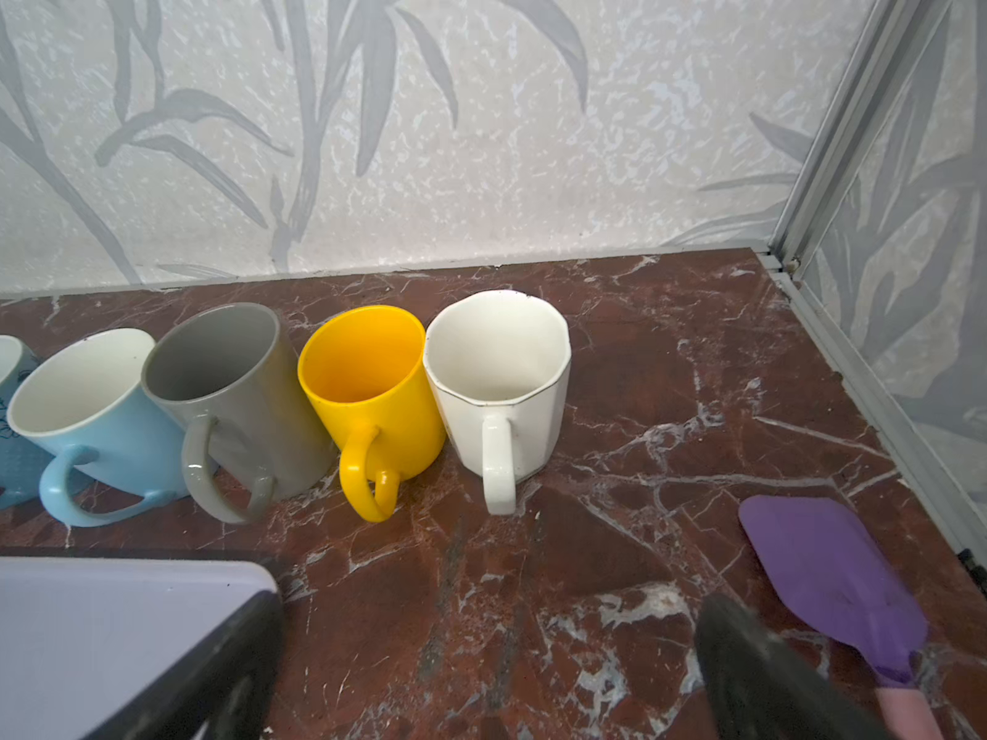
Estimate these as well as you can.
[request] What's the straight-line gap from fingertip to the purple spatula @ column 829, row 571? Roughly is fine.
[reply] It's 25 cm.
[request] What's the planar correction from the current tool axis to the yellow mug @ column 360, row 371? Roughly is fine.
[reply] To line the gripper up with the yellow mug @ column 360, row 371 in its own frame, it should move 9 cm left and 5 cm down.
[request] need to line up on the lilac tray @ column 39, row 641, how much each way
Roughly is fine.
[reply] Move the gripper 28 cm left and 17 cm down.
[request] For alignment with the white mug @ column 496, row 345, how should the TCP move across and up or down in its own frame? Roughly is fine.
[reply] The alignment correction needed for the white mug @ column 496, row 345 in the end effector's frame is 1 cm right and 2 cm down.
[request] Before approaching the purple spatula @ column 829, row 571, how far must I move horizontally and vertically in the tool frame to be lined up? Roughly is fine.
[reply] In the gripper's own frame, pointing the fingers straight at the purple spatula @ column 829, row 571 calls for a shift of 20 cm right and 11 cm down.
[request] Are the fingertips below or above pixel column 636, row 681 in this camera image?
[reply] The fingertips appear above pixel column 636, row 681 in the camera image.
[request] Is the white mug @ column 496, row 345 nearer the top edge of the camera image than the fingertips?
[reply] Yes.
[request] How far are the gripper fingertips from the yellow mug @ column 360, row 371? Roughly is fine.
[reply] 23 cm away.
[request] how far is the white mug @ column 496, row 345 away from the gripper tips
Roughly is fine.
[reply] The gap is 20 cm.
